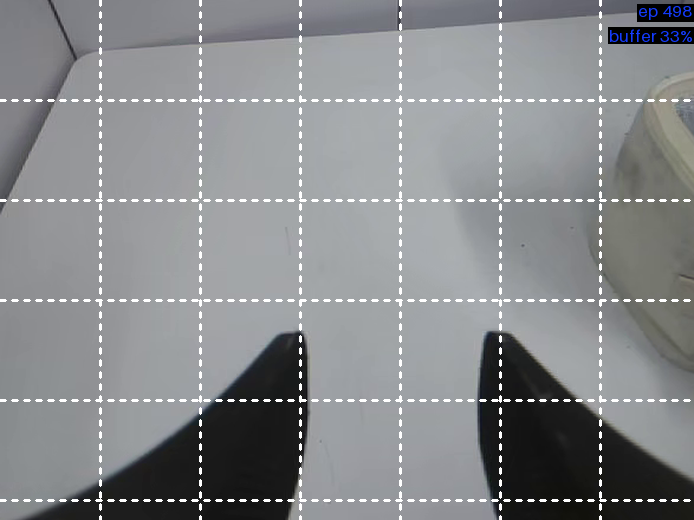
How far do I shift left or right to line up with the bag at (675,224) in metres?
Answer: 0.172 m right, roughly.
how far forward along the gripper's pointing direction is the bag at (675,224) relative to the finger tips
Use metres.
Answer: About 0.226 m, forward only.
